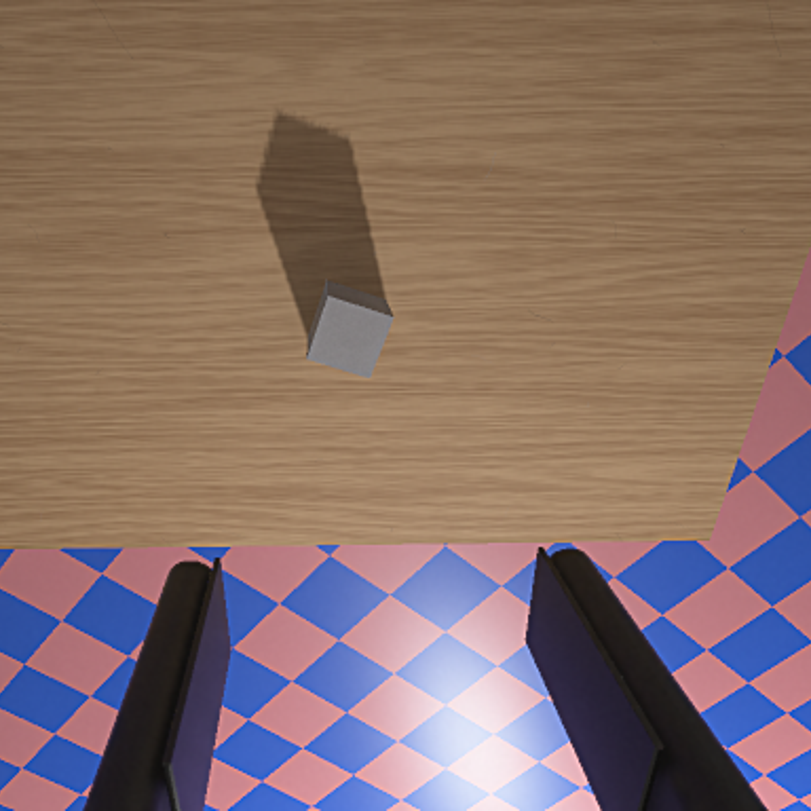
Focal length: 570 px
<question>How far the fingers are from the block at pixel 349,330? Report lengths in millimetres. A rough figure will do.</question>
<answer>108 millimeters</answer>
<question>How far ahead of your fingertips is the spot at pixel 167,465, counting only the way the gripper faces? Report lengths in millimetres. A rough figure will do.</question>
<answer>131 millimeters</answer>
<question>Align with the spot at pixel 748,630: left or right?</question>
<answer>Right</answer>
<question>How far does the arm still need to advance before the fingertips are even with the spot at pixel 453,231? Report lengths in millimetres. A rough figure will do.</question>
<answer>127 millimeters</answer>
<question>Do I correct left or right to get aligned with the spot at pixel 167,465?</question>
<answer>Left</answer>
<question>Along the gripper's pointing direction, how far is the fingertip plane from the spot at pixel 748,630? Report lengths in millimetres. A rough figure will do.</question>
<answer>138 millimeters</answer>
